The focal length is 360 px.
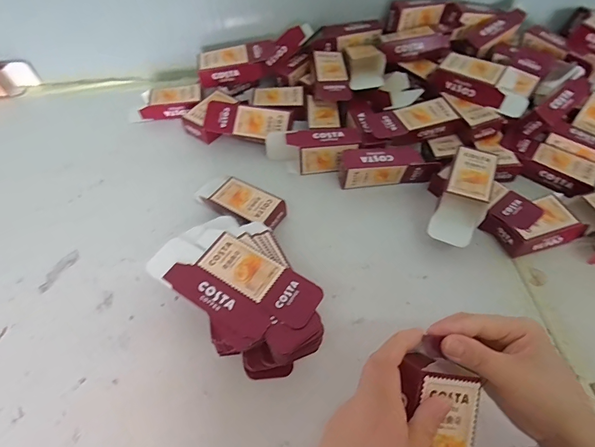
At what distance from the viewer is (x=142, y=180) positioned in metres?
0.580

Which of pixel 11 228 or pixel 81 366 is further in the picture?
pixel 11 228

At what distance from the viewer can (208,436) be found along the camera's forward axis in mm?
373

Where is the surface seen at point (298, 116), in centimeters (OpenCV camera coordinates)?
(0.2, -19.0, 64.5)

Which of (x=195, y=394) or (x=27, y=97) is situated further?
(x=27, y=97)

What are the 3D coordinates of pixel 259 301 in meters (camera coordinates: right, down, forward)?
(-0.040, 0.081, 0.383)

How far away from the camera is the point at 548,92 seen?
63.2 cm

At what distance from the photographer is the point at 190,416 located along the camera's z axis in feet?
1.261

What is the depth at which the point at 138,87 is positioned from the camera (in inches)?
28.42

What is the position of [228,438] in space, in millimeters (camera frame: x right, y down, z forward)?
(-70, 218, 371)

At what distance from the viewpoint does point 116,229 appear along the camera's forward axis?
524 mm

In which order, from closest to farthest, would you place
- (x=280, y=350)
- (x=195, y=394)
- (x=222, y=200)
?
1. (x=280, y=350)
2. (x=195, y=394)
3. (x=222, y=200)

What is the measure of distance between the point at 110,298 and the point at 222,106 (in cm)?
34.6

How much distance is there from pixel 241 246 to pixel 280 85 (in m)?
0.387

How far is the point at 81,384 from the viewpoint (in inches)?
15.80

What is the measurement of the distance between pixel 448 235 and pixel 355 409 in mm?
296

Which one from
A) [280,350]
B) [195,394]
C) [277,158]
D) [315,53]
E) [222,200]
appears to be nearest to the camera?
[280,350]

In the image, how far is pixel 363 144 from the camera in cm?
55.0

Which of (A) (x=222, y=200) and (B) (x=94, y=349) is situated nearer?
(B) (x=94, y=349)

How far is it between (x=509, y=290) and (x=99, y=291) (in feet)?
1.722

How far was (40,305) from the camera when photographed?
1.500 feet

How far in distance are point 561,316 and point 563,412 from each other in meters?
0.231

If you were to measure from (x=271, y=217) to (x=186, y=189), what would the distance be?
156 mm
